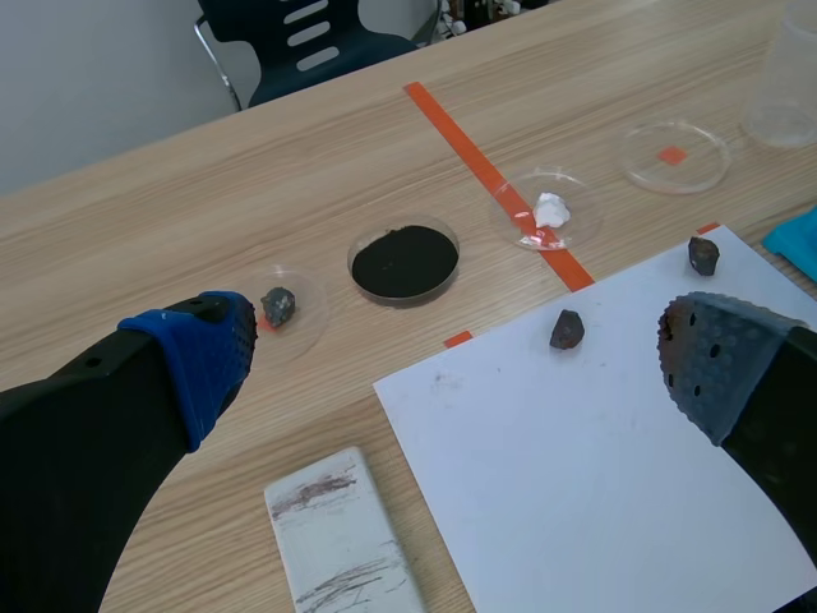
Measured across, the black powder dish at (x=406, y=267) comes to 9 centimeters.
